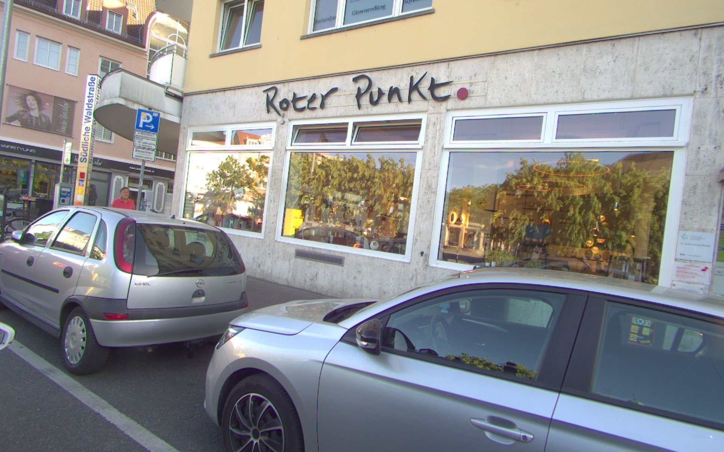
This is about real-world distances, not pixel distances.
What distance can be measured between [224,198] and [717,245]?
983 centimetres

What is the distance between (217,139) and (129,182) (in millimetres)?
17986

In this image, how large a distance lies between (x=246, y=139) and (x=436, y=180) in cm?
764

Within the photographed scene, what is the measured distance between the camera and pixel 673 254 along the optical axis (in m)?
4.78

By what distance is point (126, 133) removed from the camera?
12.7 meters

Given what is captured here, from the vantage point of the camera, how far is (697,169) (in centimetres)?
467

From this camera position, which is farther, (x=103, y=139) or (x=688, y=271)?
(x=103, y=139)

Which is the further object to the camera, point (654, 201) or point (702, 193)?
point (654, 201)

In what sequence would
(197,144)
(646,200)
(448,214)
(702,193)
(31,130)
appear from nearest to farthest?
(702,193), (448,214), (646,200), (197,144), (31,130)

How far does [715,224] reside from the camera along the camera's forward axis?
460 cm

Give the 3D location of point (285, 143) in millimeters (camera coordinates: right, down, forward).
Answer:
(-1737, -1977, 8252)

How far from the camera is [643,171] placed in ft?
28.7

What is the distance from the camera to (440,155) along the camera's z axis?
6.42m

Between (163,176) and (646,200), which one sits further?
(163,176)

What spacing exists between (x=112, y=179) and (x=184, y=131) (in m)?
17.8

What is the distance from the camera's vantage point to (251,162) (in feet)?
49.9

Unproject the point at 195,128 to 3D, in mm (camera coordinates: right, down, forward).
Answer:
(-4487, -2778, 9948)

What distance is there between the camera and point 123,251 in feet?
10.9

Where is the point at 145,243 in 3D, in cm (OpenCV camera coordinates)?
(-201, 6, 343)

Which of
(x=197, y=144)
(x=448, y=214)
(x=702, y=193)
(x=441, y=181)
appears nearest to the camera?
(x=702, y=193)

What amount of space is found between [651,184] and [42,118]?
2878cm

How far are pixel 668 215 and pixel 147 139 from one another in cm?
951

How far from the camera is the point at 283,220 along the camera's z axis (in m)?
8.23
